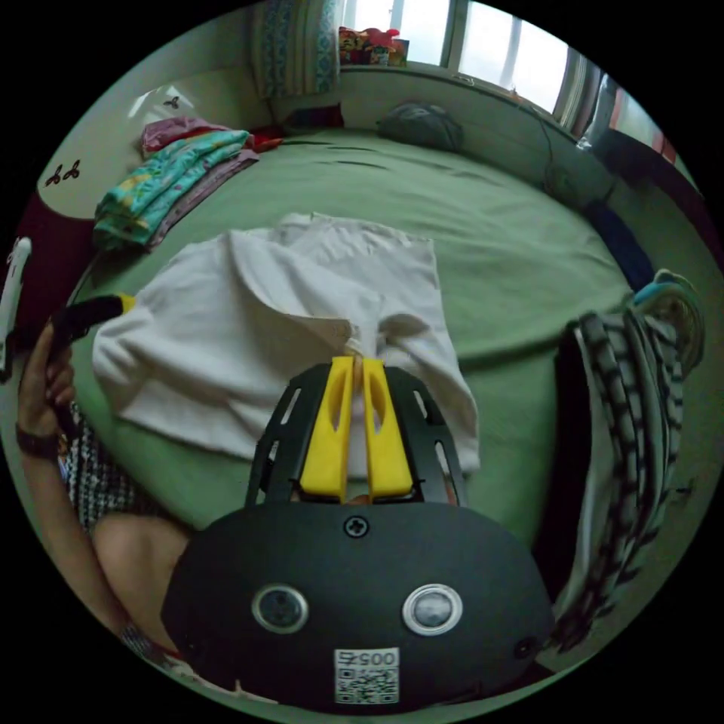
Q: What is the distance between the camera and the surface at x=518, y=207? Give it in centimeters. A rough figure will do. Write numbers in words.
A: Forty-one centimetres.
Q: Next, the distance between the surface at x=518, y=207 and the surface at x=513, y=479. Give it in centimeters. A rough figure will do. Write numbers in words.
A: Seventy centimetres.
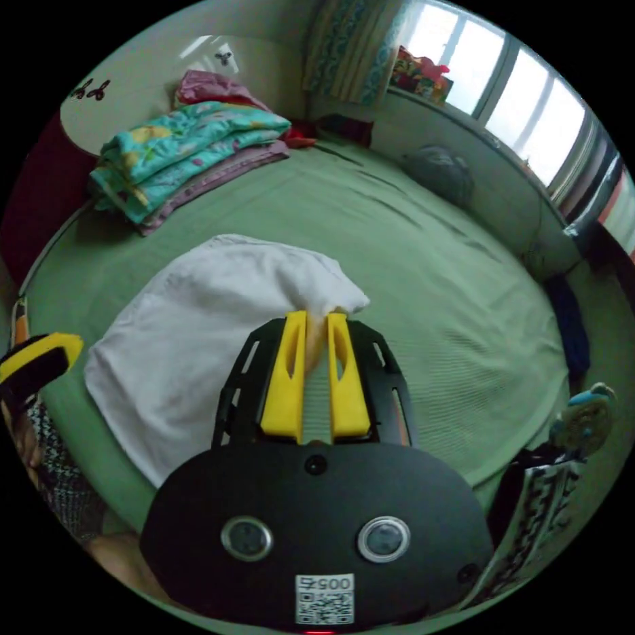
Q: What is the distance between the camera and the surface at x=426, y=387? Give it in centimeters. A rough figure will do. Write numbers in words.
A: Twenty-two centimetres.
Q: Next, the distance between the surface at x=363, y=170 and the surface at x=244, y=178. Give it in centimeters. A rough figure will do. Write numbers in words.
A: Forty-four centimetres.
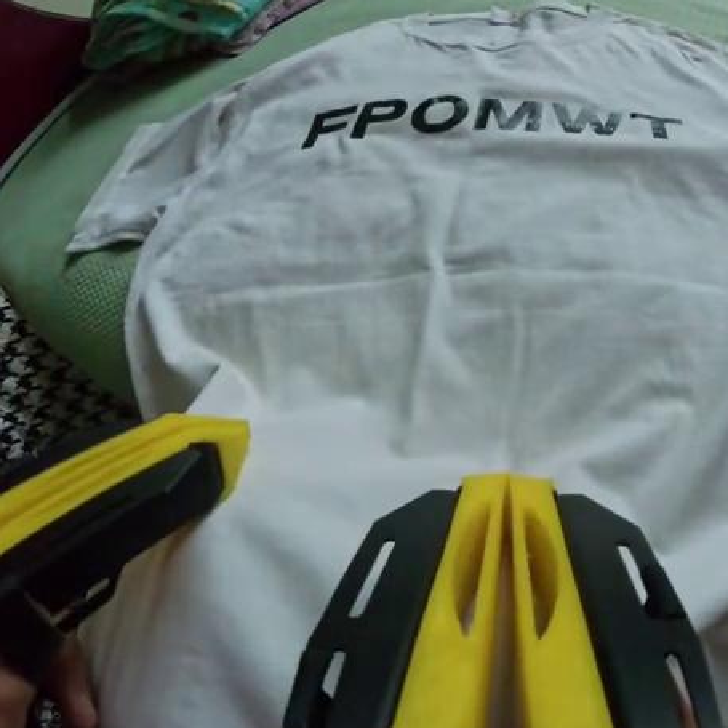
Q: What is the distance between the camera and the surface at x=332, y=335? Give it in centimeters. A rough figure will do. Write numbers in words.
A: Twenty-five centimetres.
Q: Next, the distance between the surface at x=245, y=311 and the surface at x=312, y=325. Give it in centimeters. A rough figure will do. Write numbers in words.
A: Five centimetres.
